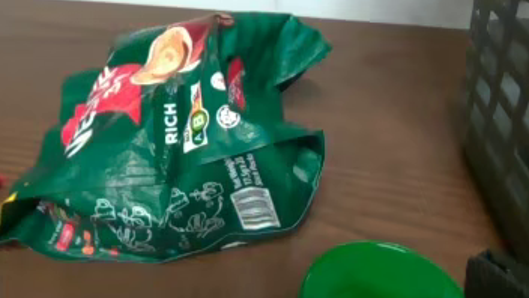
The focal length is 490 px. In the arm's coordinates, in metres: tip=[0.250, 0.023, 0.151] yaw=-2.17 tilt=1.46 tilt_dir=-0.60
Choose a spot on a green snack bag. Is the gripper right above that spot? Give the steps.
Green snack bag: at (173, 175)
Where the gripper would land: below the image
Gap right in the image ≈ -0.029 m
Gap up in the image ≈ 0.146 m
Image right, in the arm's axes = (cos(yaw), sin(yaw)) = (cos(-2.17), sin(-2.17)) = (-0.564, -0.826)
Image up, in the arm's axes = (-sin(yaw), cos(yaw)) = (0.826, -0.564)
Move = gap right · image right + gap up · image up = -0.029 · (-0.564, -0.826) + 0.146 · (0.826, -0.564) = (0.137, -0.058) m
New position = tip + move = (0.250, 0.023) + (0.137, -0.058) = (0.387, -0.035) m
Length of the move = √(0.137² + (-0.058)²) = 0.149 m
Lined up (within 0.02 m)? 0.149 ≥ 0.02, so no
